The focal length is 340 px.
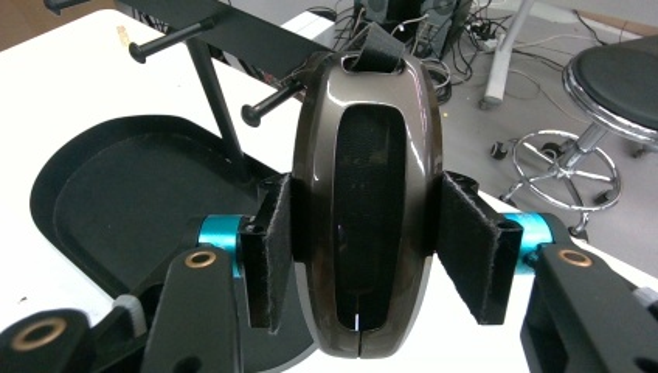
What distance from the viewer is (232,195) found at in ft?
1.042

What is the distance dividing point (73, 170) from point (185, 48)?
22.9 cm

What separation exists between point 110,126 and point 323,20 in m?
1.403

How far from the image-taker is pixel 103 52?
452mm

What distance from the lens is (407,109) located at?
0.299 feet

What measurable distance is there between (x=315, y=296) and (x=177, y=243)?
0.219 m

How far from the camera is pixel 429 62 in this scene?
158.4cm

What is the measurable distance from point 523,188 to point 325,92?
4.245 feet

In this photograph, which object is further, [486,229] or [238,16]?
[238,16]

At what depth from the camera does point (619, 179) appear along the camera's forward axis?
1.094m

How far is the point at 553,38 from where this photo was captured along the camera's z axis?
183.5 centimetres

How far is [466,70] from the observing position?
1.612 meters

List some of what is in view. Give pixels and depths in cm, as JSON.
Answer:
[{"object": "peg", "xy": [272, 100], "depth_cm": 10.0}, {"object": "glossy dark-brown oval case", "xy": [365, 210], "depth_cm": 9.4}]

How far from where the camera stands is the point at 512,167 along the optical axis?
127.2cm

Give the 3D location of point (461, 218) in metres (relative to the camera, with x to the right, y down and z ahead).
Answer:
(0.034, 0.008, 0.085)

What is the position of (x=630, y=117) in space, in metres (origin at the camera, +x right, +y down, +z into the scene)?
(0.674, -0.153, 0.747)

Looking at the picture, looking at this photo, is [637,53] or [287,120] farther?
[637,53]

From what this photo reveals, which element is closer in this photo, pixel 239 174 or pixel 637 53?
pixel 239 174
